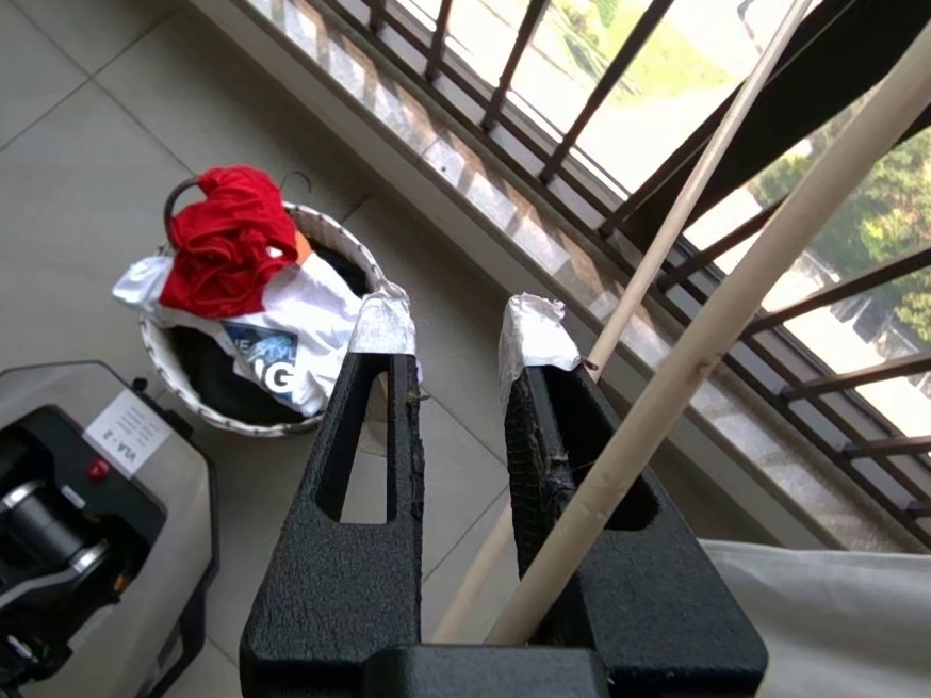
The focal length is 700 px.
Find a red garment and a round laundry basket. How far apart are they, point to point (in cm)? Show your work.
Red garment: at (228, 228), depth ≈ 96.8 cm
Round laundry basket: at (323, 230), depth ≈ 108.8 cm
Difference across the image ≈ 12.0 cm
Depth difference = 108.8 − 96.8 = 12.0 cm
Distance = √(difference across the image² + depth difference²) = √(12.0² + 12.0²) = 17.0 cm
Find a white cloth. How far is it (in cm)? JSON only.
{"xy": [895, 630], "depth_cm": 47.9}
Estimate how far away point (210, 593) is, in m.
1.257
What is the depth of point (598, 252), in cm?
111.9
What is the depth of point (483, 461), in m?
1.336
